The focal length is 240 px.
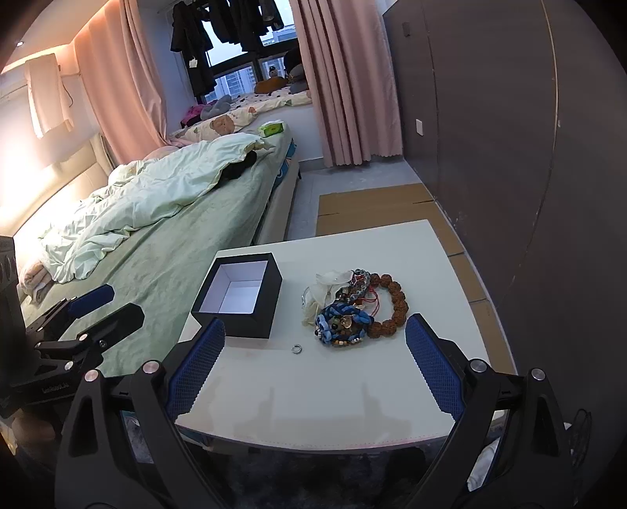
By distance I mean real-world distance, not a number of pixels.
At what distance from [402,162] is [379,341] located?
1771 millimetres

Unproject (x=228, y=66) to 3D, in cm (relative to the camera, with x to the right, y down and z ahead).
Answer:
(-98.7, -212.3, 204.8)

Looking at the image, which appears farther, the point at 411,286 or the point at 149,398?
the point at 411,286

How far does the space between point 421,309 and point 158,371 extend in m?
0.310

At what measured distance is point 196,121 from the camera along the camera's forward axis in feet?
6.703

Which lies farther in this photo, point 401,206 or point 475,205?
point 401,206

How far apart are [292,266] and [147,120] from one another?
2.077m

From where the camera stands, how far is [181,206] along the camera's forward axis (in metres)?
0.783

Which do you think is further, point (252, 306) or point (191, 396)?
point (252, 306)

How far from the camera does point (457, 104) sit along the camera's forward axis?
2.319 ft

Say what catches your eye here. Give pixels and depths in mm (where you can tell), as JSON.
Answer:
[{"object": "open black box", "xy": [240, 296], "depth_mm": 393}, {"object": "small silver ring", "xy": [297, 349]}, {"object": "small white table", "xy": [353, 384], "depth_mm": 247}, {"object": "brown bead bracelet", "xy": [392, 309]}]

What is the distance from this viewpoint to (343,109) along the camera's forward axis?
1.464 metres

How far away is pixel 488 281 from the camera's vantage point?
735mm

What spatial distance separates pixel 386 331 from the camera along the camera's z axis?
0.278 m

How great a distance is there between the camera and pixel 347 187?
1.578m

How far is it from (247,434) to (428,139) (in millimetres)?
1446

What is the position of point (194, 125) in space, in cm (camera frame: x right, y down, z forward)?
(-108.3, -113.8, 177.3)

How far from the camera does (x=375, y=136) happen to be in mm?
1614
